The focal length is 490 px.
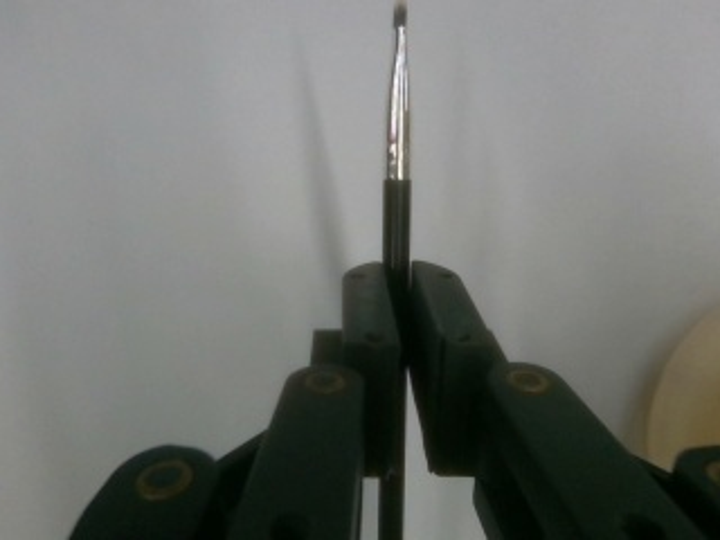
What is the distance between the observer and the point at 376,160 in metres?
0.159

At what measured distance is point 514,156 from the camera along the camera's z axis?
0.163 meters

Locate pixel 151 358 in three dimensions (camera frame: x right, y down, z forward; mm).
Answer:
(-64, 27, 148)

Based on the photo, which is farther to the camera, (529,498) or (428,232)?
(428,232)

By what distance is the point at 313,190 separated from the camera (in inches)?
6.17

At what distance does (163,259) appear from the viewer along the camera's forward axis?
0.496 feet

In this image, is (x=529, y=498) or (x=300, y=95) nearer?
(x=529, y=498)

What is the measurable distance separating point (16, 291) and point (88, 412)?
0.043 m

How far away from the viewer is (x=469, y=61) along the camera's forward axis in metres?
0.165

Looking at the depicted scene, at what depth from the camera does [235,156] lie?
0.156 meters

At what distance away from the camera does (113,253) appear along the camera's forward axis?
0.493ft

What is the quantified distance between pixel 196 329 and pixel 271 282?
2.7 centimetres

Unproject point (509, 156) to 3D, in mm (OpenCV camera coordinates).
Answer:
(49, -38, 163)

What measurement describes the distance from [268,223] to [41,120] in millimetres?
80

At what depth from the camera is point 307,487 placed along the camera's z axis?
0.051 m

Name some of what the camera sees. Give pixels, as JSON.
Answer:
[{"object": "thin brush", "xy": [397, 136]}]

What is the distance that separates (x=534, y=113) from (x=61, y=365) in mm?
171

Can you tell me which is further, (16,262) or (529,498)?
(16,262)
